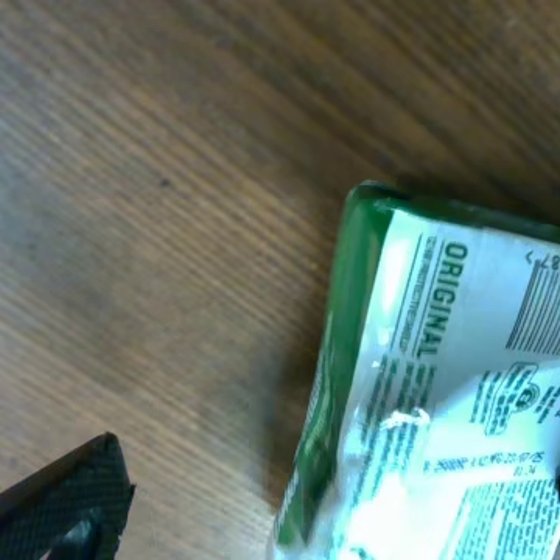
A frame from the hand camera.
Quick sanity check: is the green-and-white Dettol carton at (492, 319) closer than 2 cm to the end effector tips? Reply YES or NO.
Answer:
NO
